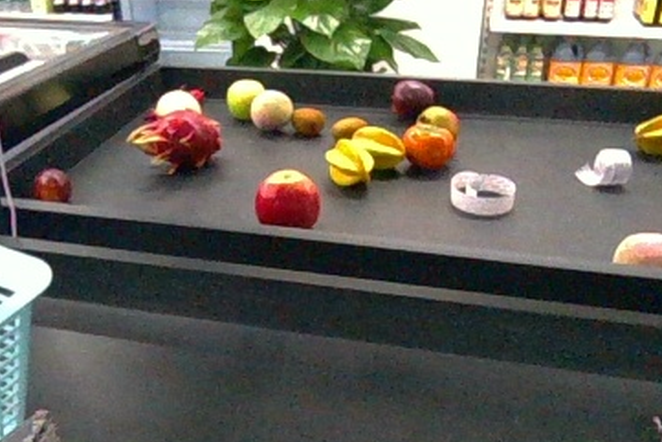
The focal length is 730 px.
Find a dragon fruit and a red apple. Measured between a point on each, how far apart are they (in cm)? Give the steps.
Dragon fruit: pixel (180, 138), depth ≈ 126.3 cm
Red apple: pixel (286, 197), depth ≈ 107.3 cm
Difference across the image ≈ 21.9 cm
Depth difference = 126.3 - 107.3 = 19.0 cm
Total distance = √(difference across the image² + depth difference²) = √(21.9² + 19.0²) = 29.0 cm
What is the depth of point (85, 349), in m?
0.82
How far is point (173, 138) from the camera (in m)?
1.26
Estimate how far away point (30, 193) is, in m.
1.19
